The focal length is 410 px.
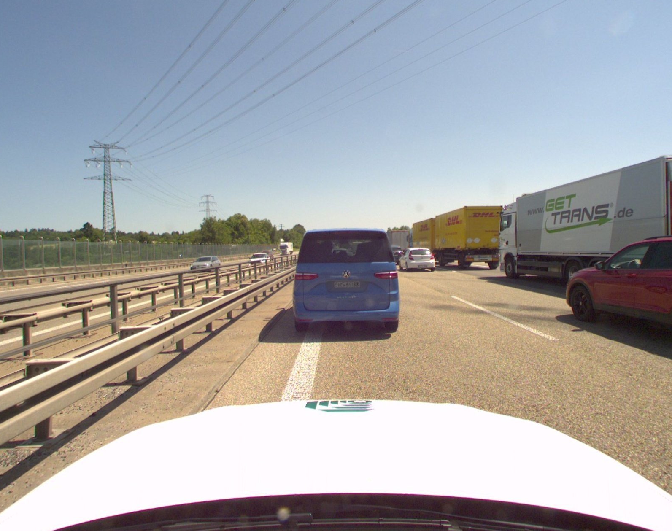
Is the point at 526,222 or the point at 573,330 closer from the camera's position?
the point at 573,330

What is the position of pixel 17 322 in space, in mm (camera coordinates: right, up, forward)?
(-4267, -752, 5490)

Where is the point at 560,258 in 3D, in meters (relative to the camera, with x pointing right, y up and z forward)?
(9.01, 0.30, 16.51)

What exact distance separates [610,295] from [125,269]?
147ft

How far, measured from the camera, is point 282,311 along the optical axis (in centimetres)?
957

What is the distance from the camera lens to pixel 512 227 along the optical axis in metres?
18.8

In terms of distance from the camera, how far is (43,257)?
1287 inches

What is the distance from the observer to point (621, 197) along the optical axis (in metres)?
11.6

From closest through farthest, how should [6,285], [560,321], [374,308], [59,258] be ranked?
[374,308] → [560,321] → [6,285] → [59,258]

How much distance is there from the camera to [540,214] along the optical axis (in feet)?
52.9

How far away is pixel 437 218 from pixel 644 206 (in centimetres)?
2239

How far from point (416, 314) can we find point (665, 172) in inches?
282

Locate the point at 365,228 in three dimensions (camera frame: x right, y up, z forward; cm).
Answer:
(53, 69, 751)

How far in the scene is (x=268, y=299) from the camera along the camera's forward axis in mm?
11774

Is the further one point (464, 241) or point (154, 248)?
point (154, 248)

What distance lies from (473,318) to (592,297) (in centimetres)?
221

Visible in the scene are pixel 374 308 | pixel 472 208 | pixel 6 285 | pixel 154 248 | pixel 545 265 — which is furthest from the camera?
pixel 154 248

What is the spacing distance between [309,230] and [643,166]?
30.5 ft

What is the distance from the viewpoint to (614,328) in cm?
730

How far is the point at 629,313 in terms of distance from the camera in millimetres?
6811

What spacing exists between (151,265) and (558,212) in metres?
48.4

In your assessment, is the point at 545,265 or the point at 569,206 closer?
the point at 569,206

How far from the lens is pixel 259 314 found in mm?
8967
